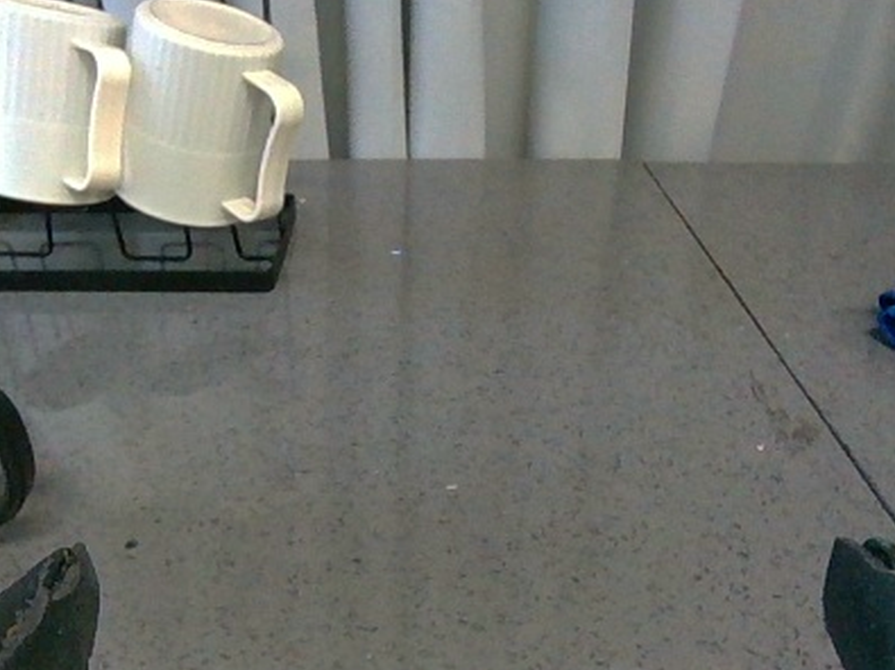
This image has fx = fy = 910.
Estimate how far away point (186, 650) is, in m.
0.29
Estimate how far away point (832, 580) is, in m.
0.10
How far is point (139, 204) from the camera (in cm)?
48.1
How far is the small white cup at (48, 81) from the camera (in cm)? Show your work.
Physical size ≈ 10.2 cm
Endpoints: (39, 201), (55, 0)
Apparent size = √((55 - 39)² + (201 - 0)²) = 202 px
Depth = focal length · physical size / apparent size = 910 · 10.2 / 202 = 46.0 cm
